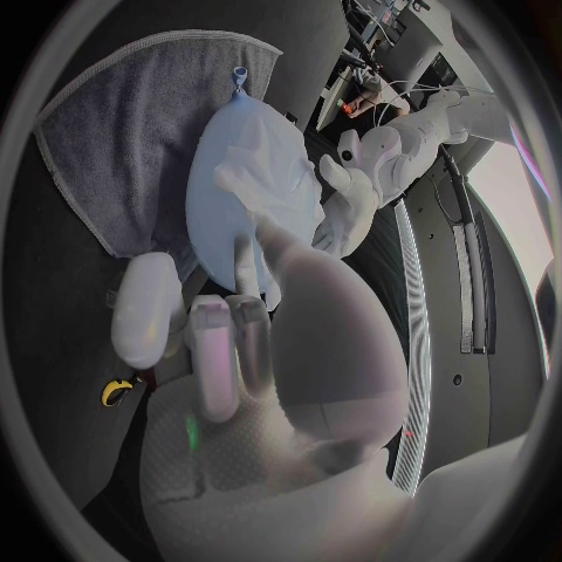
more distant of the spot at pixel (411, 302) / the spot at pixel (149, 170) = The spot at pixel (411, 302).
more distant of the spot at pixel (169, 213) / the spot at pixel (151, 186) = The spot at pixel (169, 213).
more distant of the spot at pixel (412, 234) / the spot at pixel (405, 300) = The spot at pixel (412, 234).
depth to the spot at pixel (192, 274) = 32.0 centimetres.
